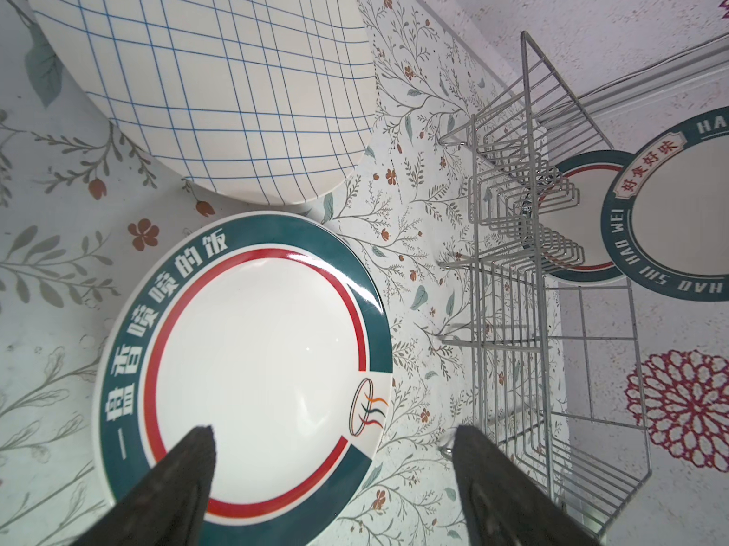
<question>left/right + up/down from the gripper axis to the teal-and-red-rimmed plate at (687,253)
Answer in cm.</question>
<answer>right 37.0; down 5.0</answer>
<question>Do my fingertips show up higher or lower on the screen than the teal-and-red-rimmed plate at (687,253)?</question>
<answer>lower</answer>
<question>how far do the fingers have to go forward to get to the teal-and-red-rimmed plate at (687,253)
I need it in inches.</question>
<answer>9.3</answer>
